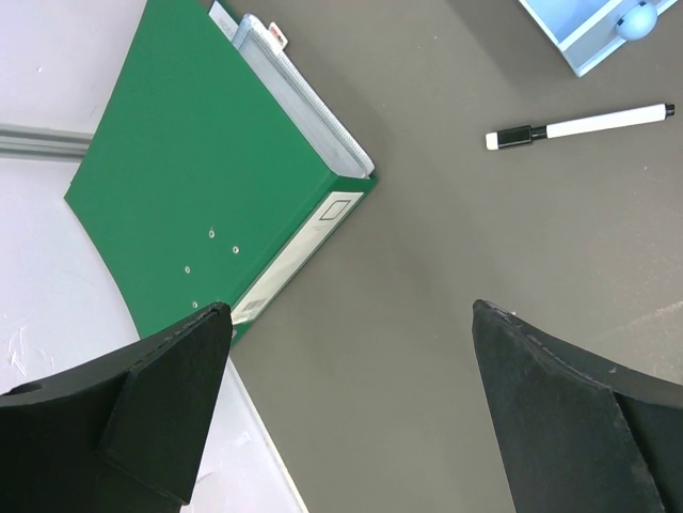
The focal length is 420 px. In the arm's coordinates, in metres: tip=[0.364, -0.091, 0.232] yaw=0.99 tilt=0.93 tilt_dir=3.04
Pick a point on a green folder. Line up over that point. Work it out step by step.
Green folder: at (203, 198)
Spot straight below the gripper: (495, 263)
Offset right in the picture ≈ -0.241 m
Offset up in the picture ≈ 0.056 m
Picture right, in the arm's axes = (cos(yaw), sin(yaw)) = (cos(0.99), sin(0.99)) = (0.549, 0.836)
Picture up, in the arm's axes = (-sin(yaw), cos(yaw)) = (-0.836, 0.549)
Move = offset right × picture right + offset up × picture up = -0.241 × (0.549, 0.836) + 0.056 × (-0.836, 0.549) = (-0.179, -0.171) m
Goal = tip + move = (0.364, -0.091) + (-0.179, -0.171) = (0.185, -0.262) m
Length of the move = √((-0.179)² + (-0.171)²) = 0.248 m
Lined up already (within 0.02 m)? 0.248 ≥ 0.02, so no
